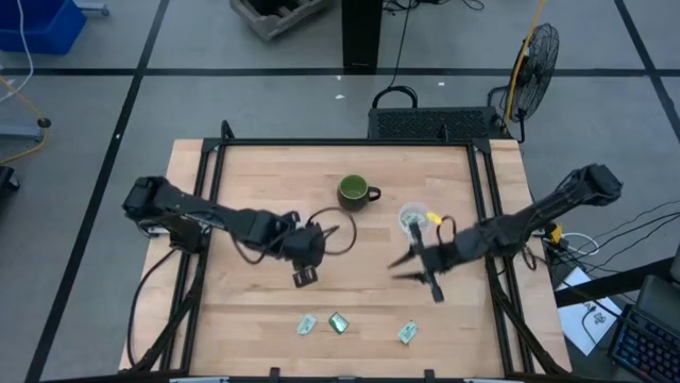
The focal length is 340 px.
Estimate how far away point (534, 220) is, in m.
0.706
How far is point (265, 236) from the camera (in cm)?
64.9
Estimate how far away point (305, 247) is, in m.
0.656
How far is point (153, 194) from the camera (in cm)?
68.5
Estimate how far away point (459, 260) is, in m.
0.724
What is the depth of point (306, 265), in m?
0.794
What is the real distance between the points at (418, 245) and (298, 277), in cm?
28.2
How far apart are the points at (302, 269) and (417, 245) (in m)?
0.266
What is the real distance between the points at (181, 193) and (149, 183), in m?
0.094
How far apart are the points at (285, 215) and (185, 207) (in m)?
0.254
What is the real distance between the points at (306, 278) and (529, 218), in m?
0.499
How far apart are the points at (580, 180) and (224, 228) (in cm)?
72.1
